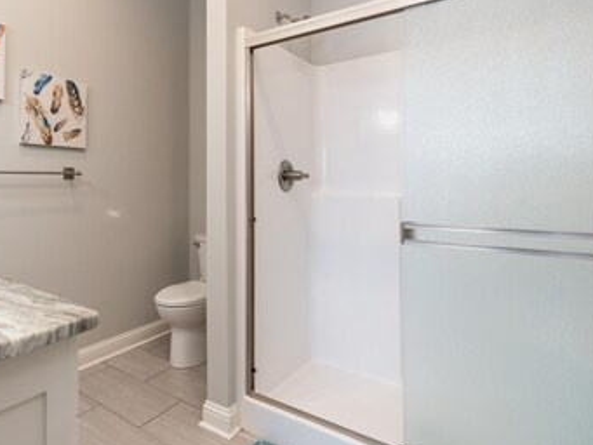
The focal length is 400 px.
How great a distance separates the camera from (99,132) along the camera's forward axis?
2.06 m

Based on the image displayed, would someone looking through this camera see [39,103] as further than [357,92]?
No

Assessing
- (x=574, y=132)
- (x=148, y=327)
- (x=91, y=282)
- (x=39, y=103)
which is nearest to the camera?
(x=574, y=132)

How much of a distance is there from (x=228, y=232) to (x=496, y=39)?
1.10 meters

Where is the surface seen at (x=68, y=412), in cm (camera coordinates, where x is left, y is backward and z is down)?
(41, -65, 34)

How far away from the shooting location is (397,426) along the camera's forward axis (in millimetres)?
1761

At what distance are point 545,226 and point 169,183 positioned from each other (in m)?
2.02

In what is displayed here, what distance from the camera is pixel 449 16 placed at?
139cm

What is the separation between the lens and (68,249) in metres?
1.92

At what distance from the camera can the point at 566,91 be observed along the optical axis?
51.7 inches

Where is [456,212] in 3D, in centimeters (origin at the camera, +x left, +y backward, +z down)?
(-47, -143, -4)

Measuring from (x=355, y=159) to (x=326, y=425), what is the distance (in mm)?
1272

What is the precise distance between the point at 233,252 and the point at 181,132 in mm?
1374

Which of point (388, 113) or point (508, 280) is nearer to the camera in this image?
point (508, 280)

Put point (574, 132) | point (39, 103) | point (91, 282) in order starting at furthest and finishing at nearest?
point (91, 282) → point (39, 103) → point (574, 132)

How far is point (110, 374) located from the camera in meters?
1.99

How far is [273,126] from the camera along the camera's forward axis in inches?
72.5

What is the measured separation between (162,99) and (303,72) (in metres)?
1.01

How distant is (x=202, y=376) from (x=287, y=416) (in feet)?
2.11

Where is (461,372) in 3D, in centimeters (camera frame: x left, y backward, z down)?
(-48, -146, 47)

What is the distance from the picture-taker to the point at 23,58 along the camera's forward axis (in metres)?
1.62

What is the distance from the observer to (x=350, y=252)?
226cm

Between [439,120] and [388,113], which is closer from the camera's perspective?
[439,120]
